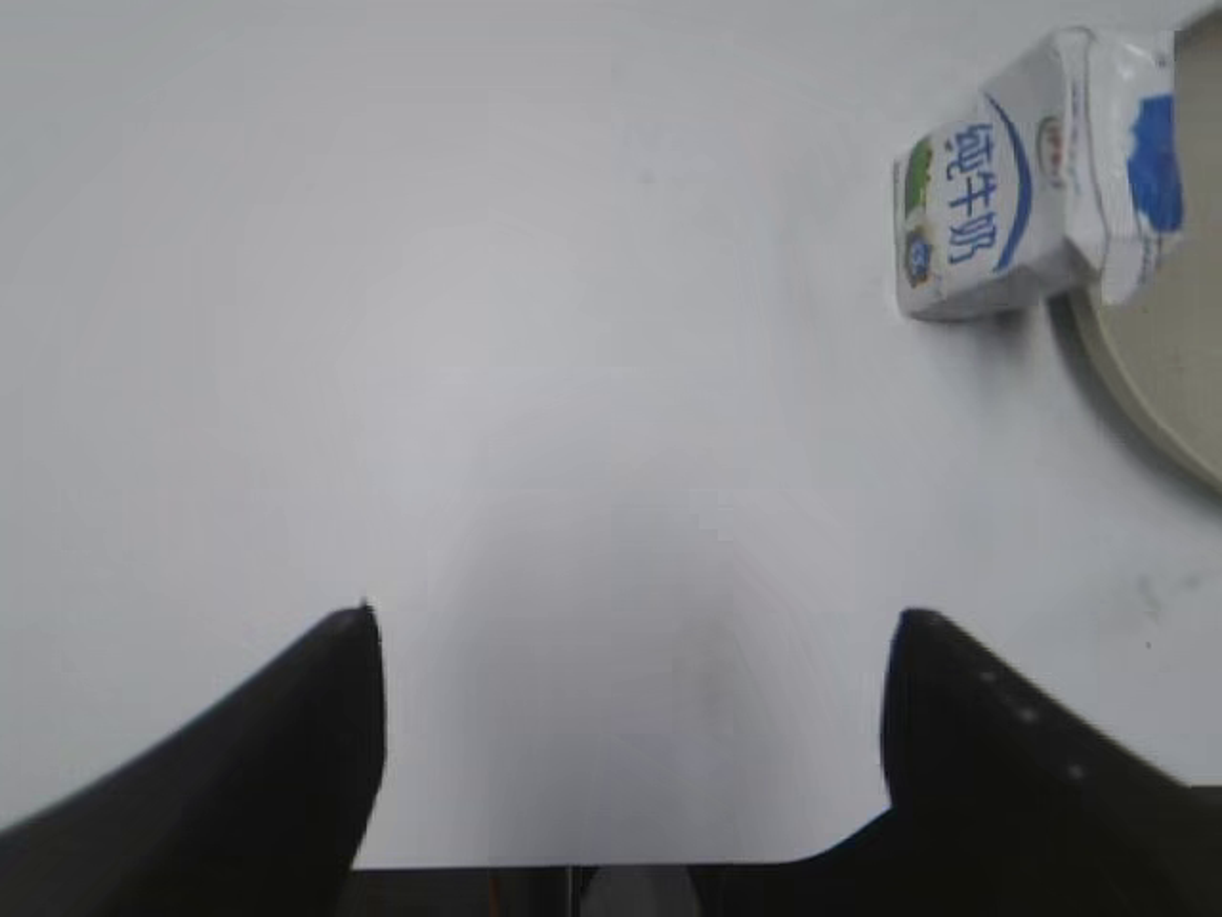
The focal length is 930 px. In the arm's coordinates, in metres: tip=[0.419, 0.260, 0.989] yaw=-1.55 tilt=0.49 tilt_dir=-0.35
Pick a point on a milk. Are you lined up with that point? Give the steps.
Milk: pixel (1032, 176)
Where the gripper would land: (506, 578)
Error right in the image ~ 0.146 m
Error up in the image ~ 0.124 m
Image right, in the arm's axes = (cos(yaw), sin(yaw)) = (cos(-1.55), sin(-1.55)) = (0.021, -1.000)
Image up, in the arm's axes = (-sin(yaw), cos(yaw)) = (1.000, 0.021)
Move = error right * image right + error up * image up = 0.146 * (0.021, -1.000) + 0.124 * (1.000, 0.021) = (0.127, -0.143) m
Target = tip + move = (0.419, 0.260) + (0.127, -0.143) = (0.546, 0.117) m
Length of the move = sqrt(0.127**2 + (-0.143)**2) = 0.191 m
Lined up (within 0.02 m)? 0.191 >= 0.02, so no
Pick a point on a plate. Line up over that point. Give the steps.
Plate: pixel (1156, 392)
Where the gripper would land: (506, 578)
Error right in the image ~ 0.240 m
Error up in the image ~ 0.072 m
Image right, in the arm's axes = (cos(yaw), sin(yaw)) = (cos(-1.55), sin(-1.55)) = (0.021, -1.000)
Image up, in the arm's axes = (-sin(yaw), cos(yaw)) = (1.000, 0.021)
Move = error right * image right + error up * image up = 0.240 * (0.021, -1.000) + 0.072 * (1.000, 0.021) = (0.077, -0.238) m
Target = tip + move = (0.419, 0.260) + (0.077, -0.238) = (0.496, 0.022) m
Length of the move = sqrt(0.077**2 + (-0.238)**2) = 0.250 m
Already lined up (within 0.02 m)? 0.250 >= 0.02, so no
